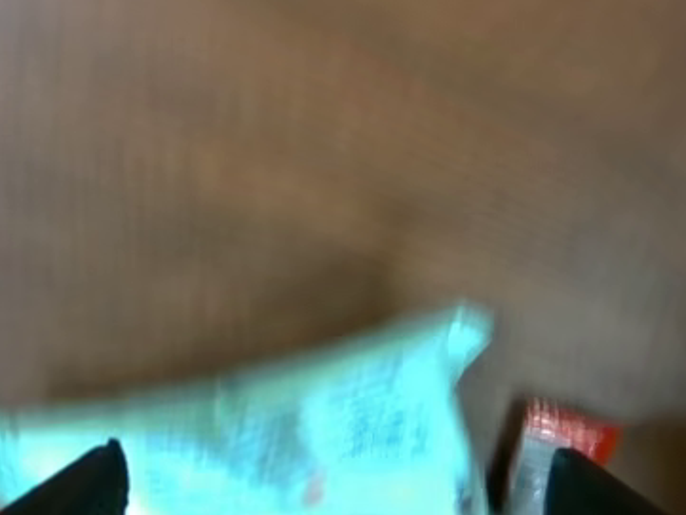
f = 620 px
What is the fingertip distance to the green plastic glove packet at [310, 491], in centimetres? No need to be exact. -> 9 cm
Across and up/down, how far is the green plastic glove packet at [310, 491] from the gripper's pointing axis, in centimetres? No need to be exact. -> 1 cm to the left and 6 cm down
